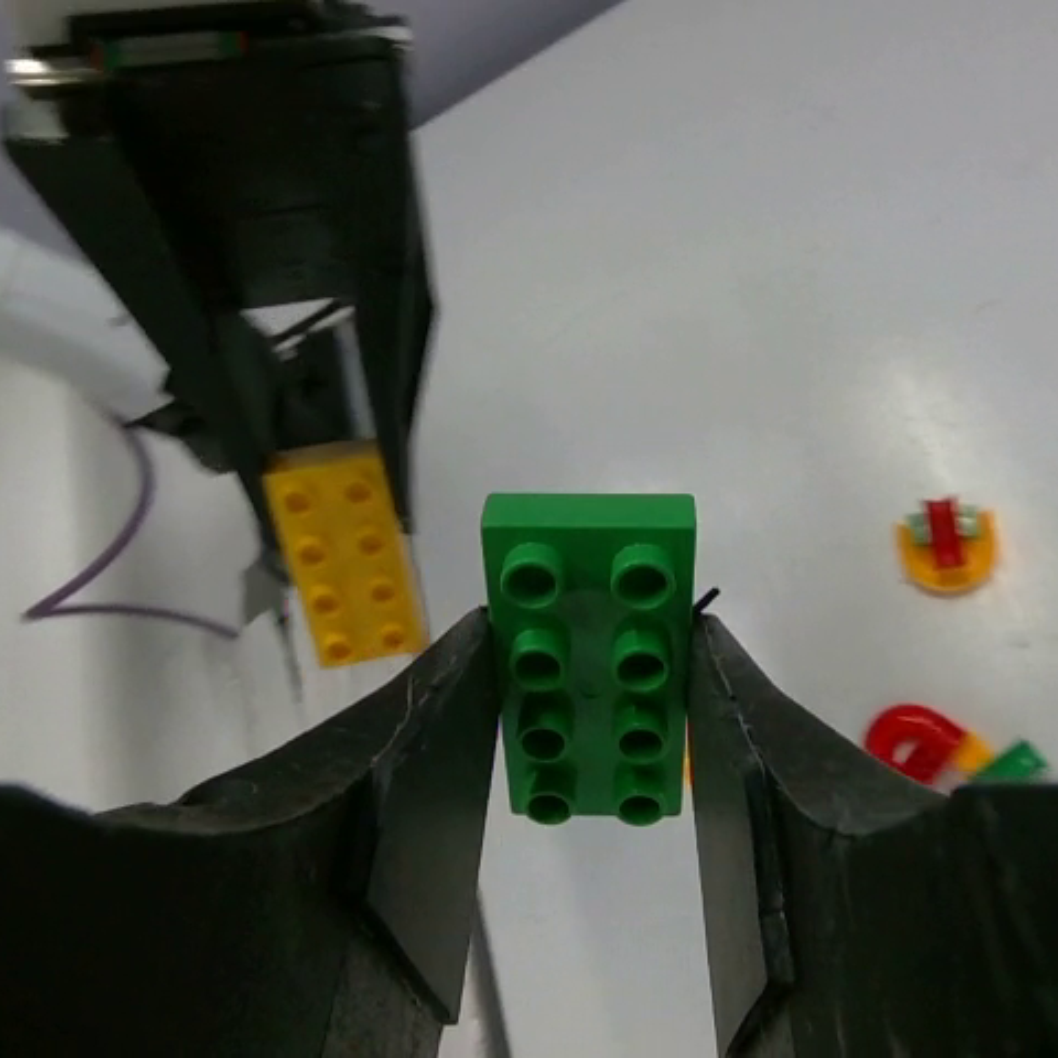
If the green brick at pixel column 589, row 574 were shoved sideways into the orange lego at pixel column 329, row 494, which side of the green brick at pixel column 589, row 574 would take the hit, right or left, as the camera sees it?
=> left
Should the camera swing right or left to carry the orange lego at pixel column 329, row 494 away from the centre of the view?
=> right
